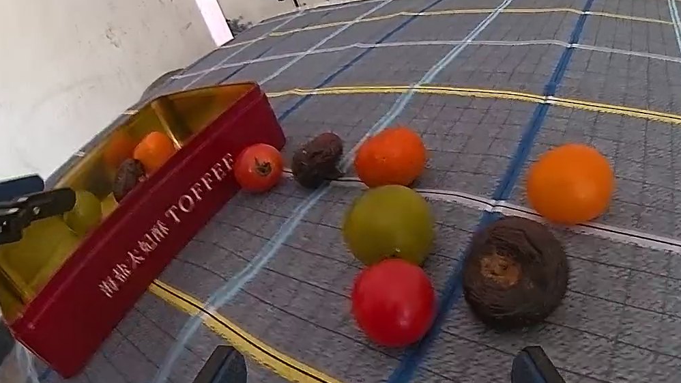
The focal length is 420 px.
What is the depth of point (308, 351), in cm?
16.2
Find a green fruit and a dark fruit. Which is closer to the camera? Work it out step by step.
Green fruit: pixel (389, 221), depth: about 16.3 cm
Dark fruit: pixel (514, 267), depth: about 13.7 cm
Depths: 13.7 < 16.3
Closer to the camera: dark fruit
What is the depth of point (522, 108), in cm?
24.8
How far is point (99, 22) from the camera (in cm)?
129.5
